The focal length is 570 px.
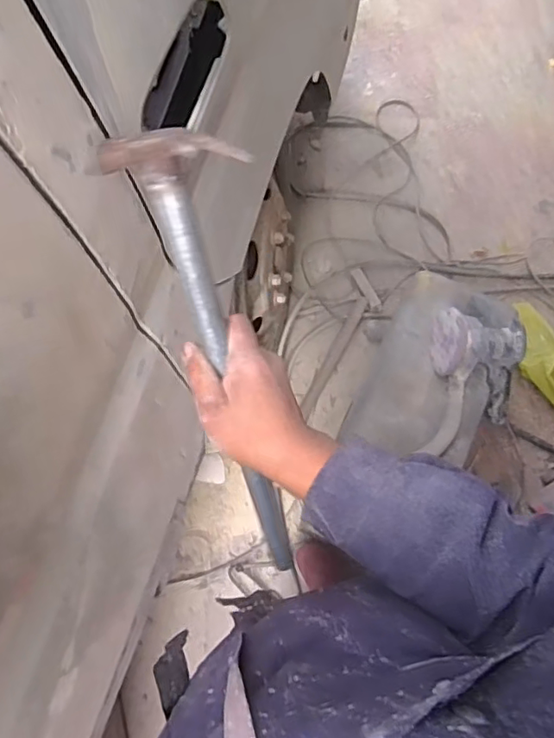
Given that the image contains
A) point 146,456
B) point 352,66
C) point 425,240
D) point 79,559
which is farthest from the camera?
point 352,66

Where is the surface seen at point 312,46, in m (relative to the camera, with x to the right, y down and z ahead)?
(0.067, -0.603, 1.075)

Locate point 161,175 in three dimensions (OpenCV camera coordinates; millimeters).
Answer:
(-82, -139, 411)

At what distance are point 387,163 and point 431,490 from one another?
158.8 cm

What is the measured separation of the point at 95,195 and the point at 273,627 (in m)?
0.359

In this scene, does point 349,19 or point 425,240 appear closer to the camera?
point 349,19

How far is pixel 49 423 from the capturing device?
0.466 metres

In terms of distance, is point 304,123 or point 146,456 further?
point 304,123

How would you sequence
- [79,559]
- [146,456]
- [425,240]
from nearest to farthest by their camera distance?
[79,559], [146,456], [425,240]

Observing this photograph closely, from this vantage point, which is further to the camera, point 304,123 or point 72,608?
point 304,123

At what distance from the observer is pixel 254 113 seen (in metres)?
0.819

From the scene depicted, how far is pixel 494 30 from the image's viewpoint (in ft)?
6.577

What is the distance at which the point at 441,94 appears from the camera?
1.941 m

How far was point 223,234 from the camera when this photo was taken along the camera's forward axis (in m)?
0.815

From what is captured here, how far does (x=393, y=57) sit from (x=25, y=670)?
2.081 meters

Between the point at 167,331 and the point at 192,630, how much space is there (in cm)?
105.9

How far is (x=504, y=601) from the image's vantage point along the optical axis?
405 millimetres

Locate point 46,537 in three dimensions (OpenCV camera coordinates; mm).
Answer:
(-204, 149, 508)

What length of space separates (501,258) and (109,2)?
151.7 cm

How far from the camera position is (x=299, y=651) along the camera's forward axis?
394 mm

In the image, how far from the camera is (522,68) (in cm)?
195.8

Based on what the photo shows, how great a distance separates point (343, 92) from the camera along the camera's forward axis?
6.246 feet

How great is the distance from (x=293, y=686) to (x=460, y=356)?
91.7cm
